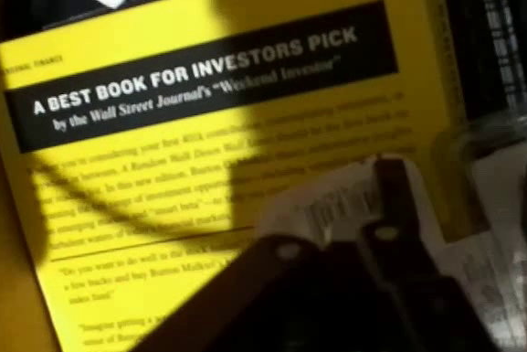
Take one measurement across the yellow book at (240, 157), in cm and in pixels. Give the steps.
True span ~ 14.2 cm
Endpoints: (21, 222), (460, 93)
Span in pixels = sqrt((460 - 21)**2 + (222 - 93)**2) = 458 px
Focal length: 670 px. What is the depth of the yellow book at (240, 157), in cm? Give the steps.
Distance = focal length * true span / span in pixels = 670 * 14.2 / 458 = 20.8 cm
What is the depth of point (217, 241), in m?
0.20
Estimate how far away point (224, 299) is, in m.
0.11
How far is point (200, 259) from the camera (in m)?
0.20
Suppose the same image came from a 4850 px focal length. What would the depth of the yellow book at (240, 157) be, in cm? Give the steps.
Distance = focal length * true span / span in pixels = 4850 * 14.2 / 458 = 150.4 cm
